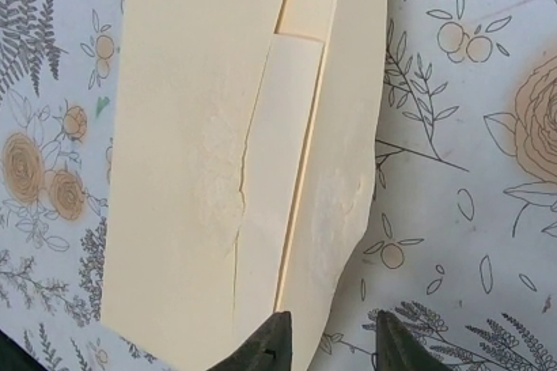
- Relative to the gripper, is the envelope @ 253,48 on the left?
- Yep
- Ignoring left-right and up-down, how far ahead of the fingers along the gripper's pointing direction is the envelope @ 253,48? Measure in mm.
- Approximately 116 mm
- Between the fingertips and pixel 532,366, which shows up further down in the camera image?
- Pixel 532,366
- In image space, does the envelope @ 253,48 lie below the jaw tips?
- Nope
